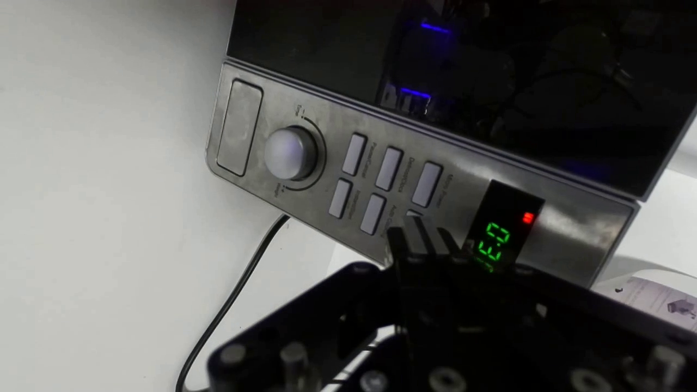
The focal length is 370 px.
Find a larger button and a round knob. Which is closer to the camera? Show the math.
Larger button: at (429, 177), depth ≈ 18.6 cm
Round knob: at (291, 147), depth ≈ 21.1 cm
Depths: 18.6 < 21.1
Closer: larger button
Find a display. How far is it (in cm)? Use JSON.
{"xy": [509, 207], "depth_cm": 17.1}
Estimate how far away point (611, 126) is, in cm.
14.9
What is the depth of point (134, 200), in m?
0.244
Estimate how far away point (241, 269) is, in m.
0.379
